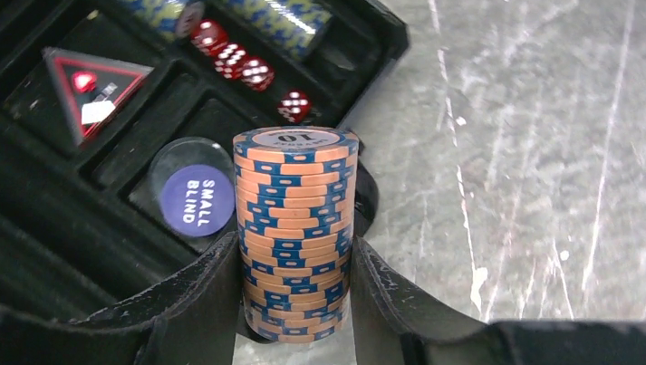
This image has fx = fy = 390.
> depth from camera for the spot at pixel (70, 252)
about 24.2 cm
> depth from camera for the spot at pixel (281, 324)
about 12.8 cm
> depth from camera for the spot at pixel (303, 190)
about 11.1 cm
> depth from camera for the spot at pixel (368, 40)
about 27.9 cm
